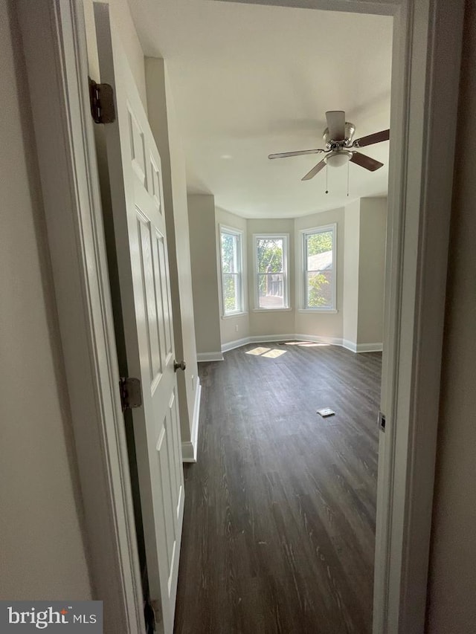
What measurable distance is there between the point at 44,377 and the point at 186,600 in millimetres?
1318

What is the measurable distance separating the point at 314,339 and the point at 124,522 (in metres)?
5.50

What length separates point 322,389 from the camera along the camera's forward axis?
3.48 m

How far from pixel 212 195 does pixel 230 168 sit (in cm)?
114

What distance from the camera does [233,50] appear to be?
1.60 meters

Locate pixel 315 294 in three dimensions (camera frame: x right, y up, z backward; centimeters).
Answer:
(166, 48, -580)

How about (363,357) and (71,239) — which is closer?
(71,239)

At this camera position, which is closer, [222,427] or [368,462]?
[368,462]

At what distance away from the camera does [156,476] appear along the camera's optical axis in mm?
962

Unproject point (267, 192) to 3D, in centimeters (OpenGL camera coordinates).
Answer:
(44, 188, -410)

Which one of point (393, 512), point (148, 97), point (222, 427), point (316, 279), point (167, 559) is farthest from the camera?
point (316, 279)

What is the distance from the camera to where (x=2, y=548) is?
0.42m

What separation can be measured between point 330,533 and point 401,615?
66 centimetres

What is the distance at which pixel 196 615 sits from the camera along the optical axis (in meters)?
1.16

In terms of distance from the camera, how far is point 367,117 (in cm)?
234

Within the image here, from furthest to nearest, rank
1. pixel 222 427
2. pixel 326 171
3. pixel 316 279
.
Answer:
pixel 316 279 > pixel 326 171 > pixel 222 427

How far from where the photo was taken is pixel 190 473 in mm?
2012

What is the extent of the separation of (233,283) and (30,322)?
5.10 metres

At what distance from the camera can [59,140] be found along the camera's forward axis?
56 cm

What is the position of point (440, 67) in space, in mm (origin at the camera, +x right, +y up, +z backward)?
(502, 620, -672)

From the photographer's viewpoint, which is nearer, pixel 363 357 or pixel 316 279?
pixel 363 357

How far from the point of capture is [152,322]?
1.05 meters

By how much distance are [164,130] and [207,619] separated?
8.54 ft
